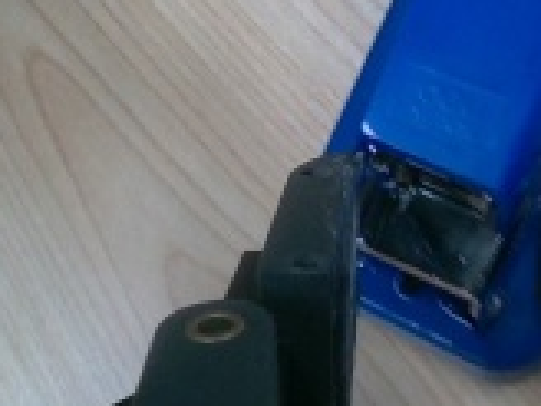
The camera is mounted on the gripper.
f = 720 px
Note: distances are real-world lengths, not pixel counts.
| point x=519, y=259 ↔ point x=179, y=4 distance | 4 inches |
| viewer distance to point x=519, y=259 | 4 inches |
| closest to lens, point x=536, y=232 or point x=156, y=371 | Point x=156, y=371 |
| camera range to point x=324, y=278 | 3 inches |
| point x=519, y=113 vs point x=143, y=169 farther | Point x=143, y=169 |
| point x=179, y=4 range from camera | 6 inches |
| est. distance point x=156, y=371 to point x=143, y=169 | 4 inches |
